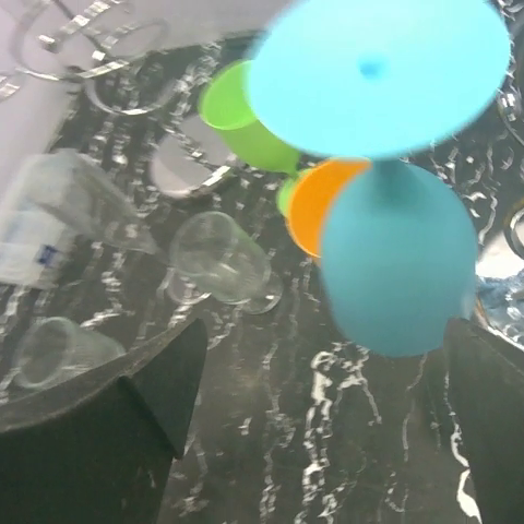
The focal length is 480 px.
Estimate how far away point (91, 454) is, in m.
0.08
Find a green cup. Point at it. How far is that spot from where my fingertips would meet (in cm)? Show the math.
Where the fingertips would meet: pixel (305, 323), depth: about 14.9 cm
Green cup: pixel (225, 109), depth: about 45.3 cm
Forward = object depth - fingertip depth = 45.3 - 14.9 = 30.4 cm
Right of the fingertips: about -9.3 cm
Down from the fingertips: about -16.8 cm
Straight-line distance = sqrt(forward^2 + right^2 + down^2) = sqrt(30.4^2 + (-9.3)^2 + (-16.8)^2) = 36.0 cm
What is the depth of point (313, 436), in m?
0.44
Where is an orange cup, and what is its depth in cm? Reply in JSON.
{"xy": [321, 185], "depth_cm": 36.4}
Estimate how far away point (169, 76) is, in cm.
76.5
